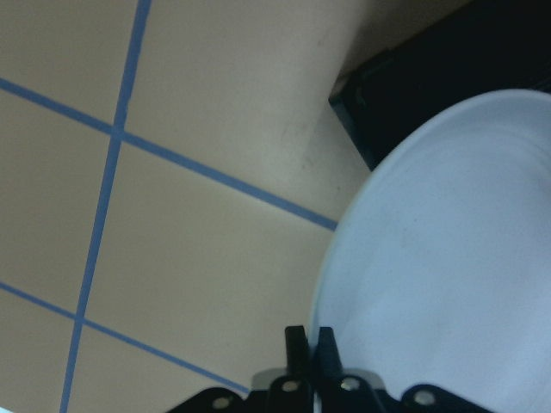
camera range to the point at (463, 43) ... 23.1 cm
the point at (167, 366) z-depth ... 45.4 cm
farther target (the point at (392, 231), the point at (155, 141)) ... The point at (155, 141)
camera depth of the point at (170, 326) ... 42.6 cm
